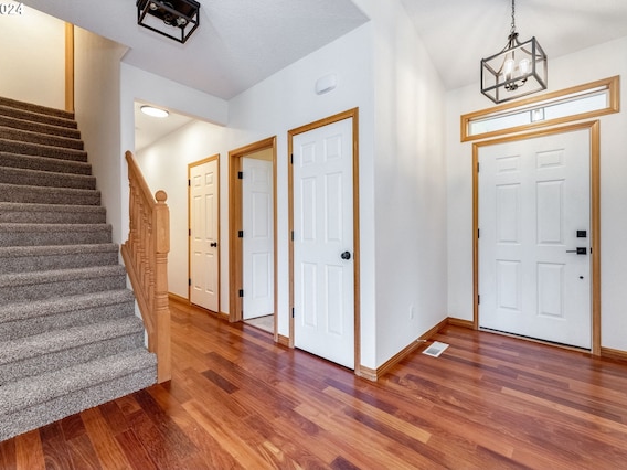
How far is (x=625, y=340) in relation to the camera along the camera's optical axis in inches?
98.6

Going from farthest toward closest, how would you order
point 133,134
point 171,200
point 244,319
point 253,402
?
1. point 171,200
2. point 244,319
3. point 133,134
4. point 253,402

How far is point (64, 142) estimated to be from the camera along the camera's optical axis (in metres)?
3.82

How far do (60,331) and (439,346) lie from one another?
3059mm

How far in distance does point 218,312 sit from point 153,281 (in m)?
1.74

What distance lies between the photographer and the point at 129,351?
7.76ft

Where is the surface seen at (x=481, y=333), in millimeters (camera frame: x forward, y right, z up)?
(3224, 1812, -1061)

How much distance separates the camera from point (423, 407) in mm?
1924

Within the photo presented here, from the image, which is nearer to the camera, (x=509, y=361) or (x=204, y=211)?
(x=509, y=361)

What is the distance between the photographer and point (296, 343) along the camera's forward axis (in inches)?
115

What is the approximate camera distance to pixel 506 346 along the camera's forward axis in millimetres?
2843

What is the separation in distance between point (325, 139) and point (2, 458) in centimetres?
273

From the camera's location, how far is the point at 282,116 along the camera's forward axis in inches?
118

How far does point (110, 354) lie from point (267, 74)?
2.78m

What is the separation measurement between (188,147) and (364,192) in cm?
317

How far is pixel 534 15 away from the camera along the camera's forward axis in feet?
8.18

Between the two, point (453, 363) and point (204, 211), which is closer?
point (453, 363)

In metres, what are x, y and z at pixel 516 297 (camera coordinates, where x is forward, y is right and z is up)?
(3.09, 2.10, -0.65)

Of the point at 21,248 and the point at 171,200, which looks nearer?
the point at 21,248

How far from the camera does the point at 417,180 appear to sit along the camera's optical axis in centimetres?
290

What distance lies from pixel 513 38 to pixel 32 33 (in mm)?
6185

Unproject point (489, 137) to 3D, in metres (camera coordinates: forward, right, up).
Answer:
(3.21, 1.89, 1.05)

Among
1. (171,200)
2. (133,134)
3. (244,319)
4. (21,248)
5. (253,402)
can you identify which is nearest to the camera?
(253,402)
